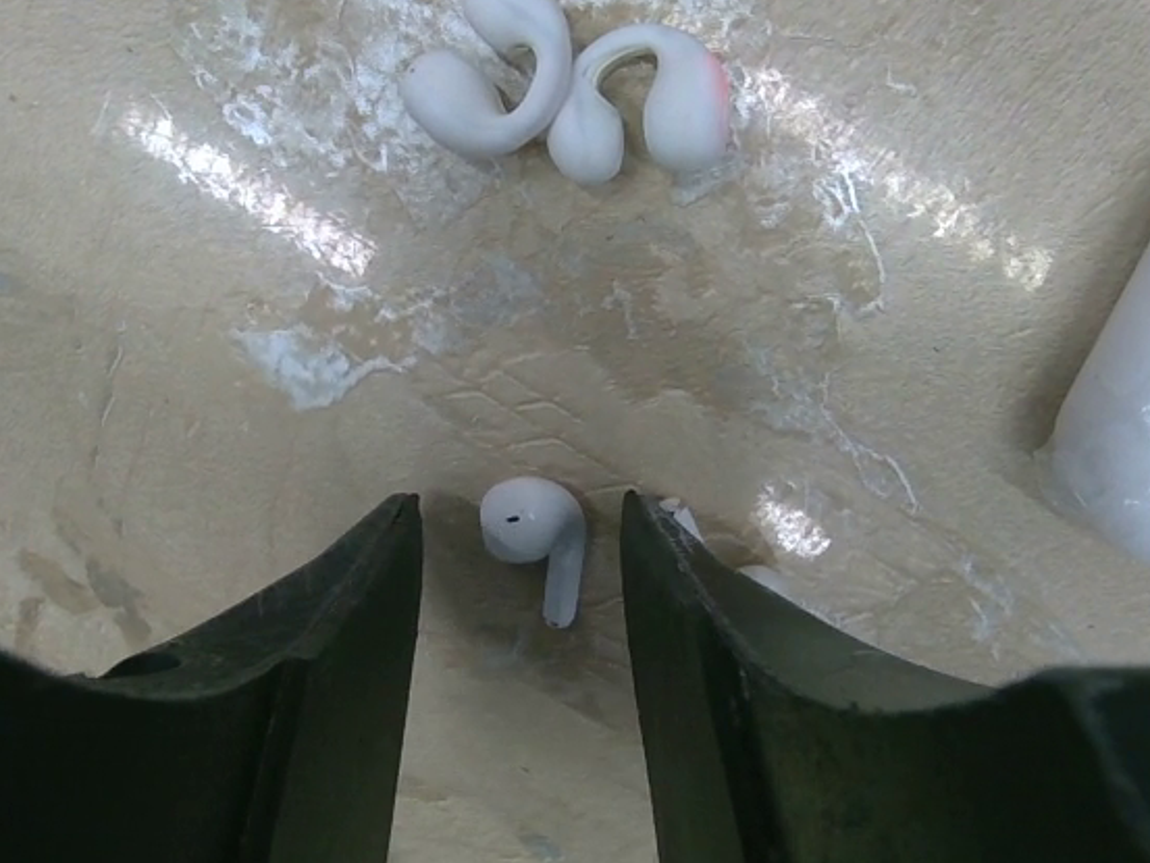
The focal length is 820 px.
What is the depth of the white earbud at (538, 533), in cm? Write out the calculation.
Physical size: about 2.4 cm
Endpoints: (499, 485), (579, 583)
Apparent size = sqrt((579 - 499)^2 + (583 - 485)^2) = 127 px
Distance from the camera = focal length * physical size / apparent size = 820 * 2.4 / 127 = 15.5 cm
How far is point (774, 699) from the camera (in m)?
0.059
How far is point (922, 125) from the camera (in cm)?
12.6
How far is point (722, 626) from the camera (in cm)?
8.5
